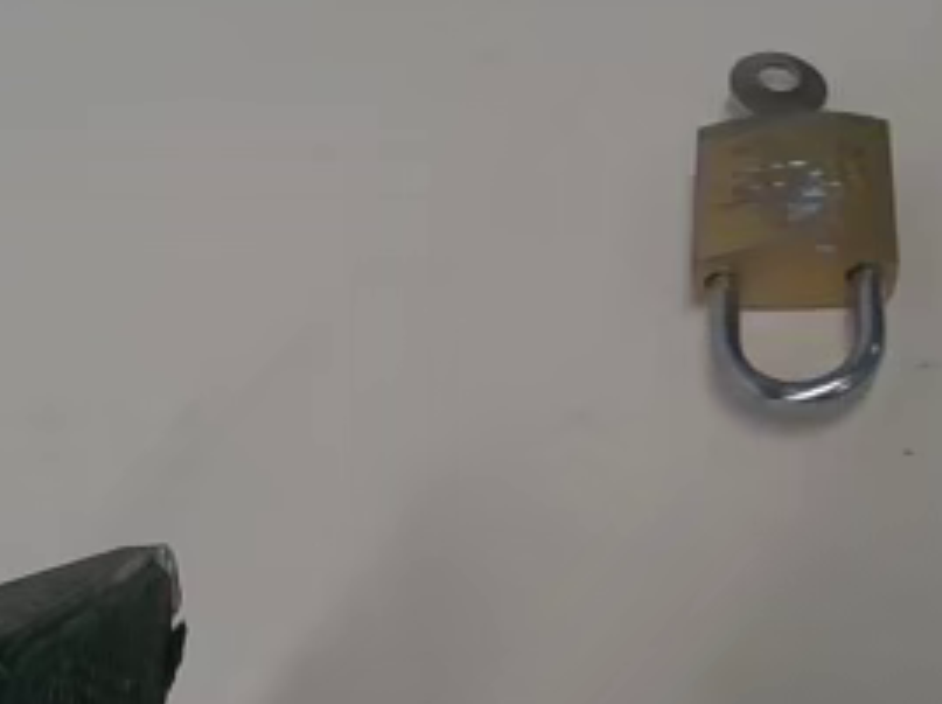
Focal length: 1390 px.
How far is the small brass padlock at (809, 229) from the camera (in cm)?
16.1
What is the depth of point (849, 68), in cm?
17.9
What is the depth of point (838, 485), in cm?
14.7
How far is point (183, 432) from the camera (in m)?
0.162
